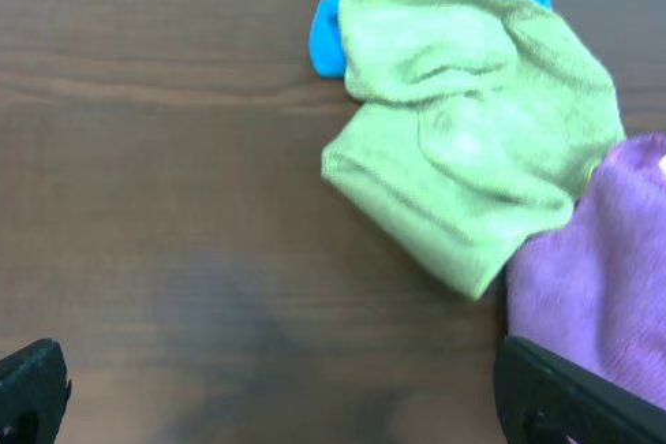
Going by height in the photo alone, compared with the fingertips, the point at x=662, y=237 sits higher.
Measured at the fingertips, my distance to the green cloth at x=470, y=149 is 23 centimeters.
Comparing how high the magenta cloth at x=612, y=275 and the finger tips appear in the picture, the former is higher.
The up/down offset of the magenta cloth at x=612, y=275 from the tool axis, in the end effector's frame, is 3 centimeters down.
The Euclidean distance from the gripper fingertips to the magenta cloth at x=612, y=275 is 17 centimeters.
